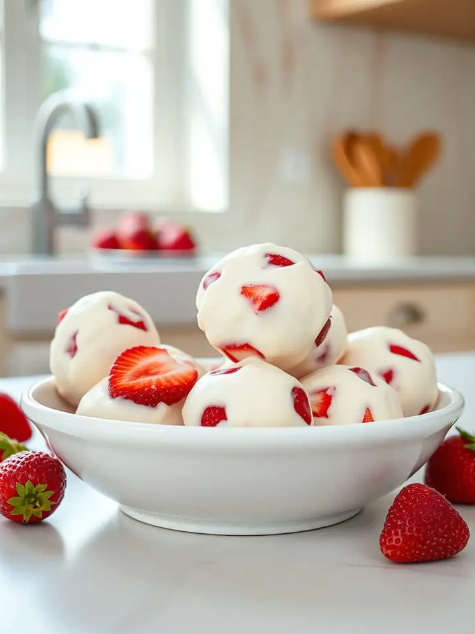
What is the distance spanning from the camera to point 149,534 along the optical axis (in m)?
0.51

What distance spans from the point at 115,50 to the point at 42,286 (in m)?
1.14

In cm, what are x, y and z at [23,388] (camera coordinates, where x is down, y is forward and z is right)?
(8, 97, -23)

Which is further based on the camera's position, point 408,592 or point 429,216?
point 429,216

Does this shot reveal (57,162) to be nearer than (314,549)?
No

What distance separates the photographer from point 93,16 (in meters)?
2.56

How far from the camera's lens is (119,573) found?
0.45 meters

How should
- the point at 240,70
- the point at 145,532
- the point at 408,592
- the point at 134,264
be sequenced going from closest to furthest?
the point at 408,592 → the point at 145,532 → the point at 134,264 → the point at 240,70

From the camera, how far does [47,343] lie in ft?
5.72

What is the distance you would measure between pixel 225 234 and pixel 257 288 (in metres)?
2.10

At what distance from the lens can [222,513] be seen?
49 cm

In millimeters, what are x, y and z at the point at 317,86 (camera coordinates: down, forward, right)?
(-689, 2676, 239)

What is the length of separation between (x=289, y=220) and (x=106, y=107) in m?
0.63

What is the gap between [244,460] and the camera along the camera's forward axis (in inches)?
18.2

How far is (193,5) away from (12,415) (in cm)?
215

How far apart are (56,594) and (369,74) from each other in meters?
2.56

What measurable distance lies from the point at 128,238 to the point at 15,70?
0.65 metres

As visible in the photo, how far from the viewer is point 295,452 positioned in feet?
1.51

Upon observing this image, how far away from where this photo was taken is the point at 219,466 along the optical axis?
46 cm

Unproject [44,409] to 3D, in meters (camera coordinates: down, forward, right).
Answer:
(0.05, 0.52, -0.11)

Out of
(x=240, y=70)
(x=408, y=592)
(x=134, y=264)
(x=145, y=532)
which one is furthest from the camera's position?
(x=240, y=70)

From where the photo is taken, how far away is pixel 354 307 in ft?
6.79

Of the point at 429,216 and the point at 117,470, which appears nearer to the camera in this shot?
the point at 117,470
